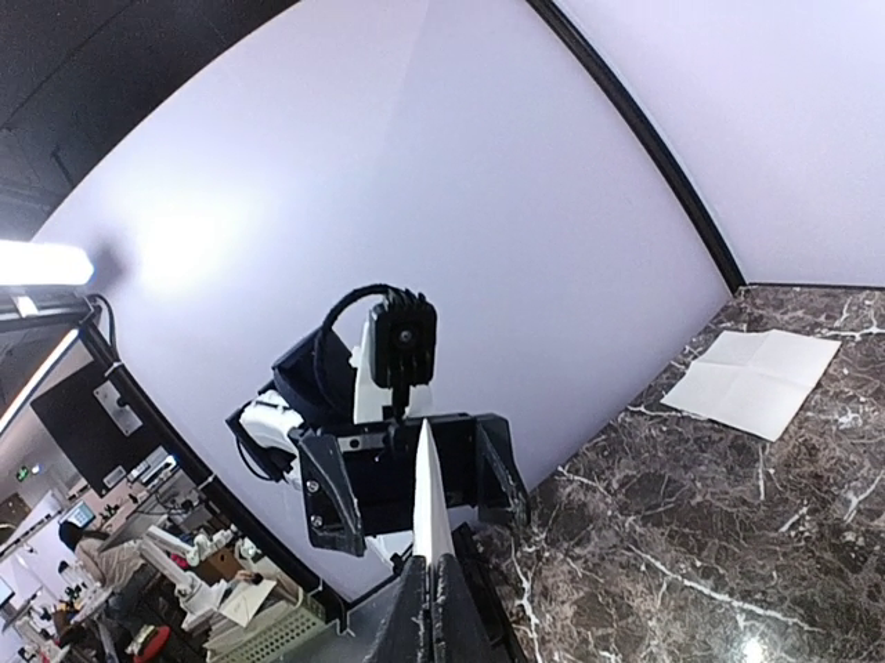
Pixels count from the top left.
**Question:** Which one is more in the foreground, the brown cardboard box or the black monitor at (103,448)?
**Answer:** The closer one is the black monitor.

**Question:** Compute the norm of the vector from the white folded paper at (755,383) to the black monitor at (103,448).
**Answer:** Just about 111.1 centimetres.

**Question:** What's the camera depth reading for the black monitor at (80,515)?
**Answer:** About 302.2 centimetres from the camera.

